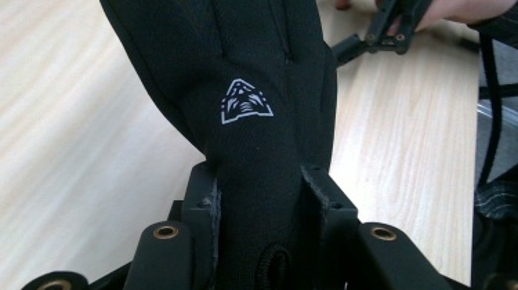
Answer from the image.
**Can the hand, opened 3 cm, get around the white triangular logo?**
Yep

